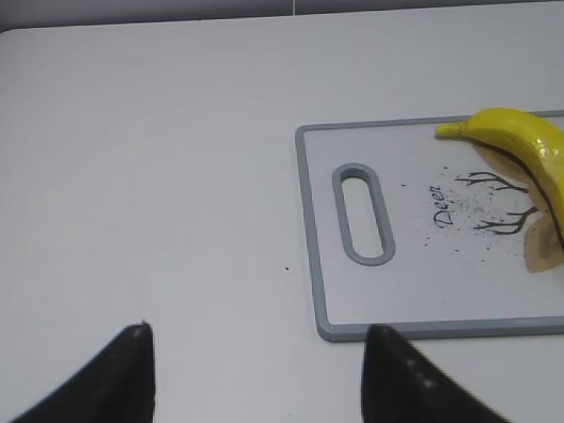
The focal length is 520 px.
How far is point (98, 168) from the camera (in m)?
0.489
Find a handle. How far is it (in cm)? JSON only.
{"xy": [348, 171], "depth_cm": 46.3}
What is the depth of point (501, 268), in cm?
39.0
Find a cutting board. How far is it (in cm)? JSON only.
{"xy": [443, 247], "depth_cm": 40.5}
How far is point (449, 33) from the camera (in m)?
0.604
